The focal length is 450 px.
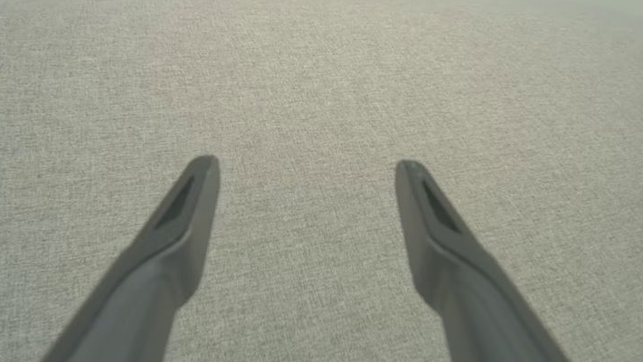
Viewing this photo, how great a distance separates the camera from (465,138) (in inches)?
11.46

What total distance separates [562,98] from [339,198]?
8.98 inches

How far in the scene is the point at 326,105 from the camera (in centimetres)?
28.4

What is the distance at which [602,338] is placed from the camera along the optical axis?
0.224 metres

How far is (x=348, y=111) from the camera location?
0.284 m

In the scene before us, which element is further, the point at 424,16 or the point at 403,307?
the point at 424,16

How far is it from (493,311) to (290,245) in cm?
14.9

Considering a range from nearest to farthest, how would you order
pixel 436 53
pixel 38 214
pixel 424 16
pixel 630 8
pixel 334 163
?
pixel 38 214 → pixel 334 163 → pixel 436 53 → pixel 424 16 → pixel 630 8

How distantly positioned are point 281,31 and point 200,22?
0.064 meters

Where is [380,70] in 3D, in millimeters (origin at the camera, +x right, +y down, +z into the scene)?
(44, -83, 324)

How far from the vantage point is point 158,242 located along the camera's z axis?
0.251ft

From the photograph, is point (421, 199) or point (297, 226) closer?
point (421, 199)

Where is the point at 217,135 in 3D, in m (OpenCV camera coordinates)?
(-0.060, -0.027, 0.248)

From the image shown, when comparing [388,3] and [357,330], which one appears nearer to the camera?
[357,330]

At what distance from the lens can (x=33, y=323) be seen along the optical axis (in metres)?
0.167

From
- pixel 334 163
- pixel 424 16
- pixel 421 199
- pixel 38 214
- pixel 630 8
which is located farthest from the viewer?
pixel 630 8

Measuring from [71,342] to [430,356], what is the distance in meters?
0.168

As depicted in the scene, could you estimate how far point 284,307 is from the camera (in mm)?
195

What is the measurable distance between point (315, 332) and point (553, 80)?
304 millimetres

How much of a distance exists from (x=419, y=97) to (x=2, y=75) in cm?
26.8

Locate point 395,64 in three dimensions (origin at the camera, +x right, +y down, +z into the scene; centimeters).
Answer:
(5.7, -8.9, 33.4)

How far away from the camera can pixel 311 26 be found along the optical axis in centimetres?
35.8

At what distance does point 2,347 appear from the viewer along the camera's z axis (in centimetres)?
16.0
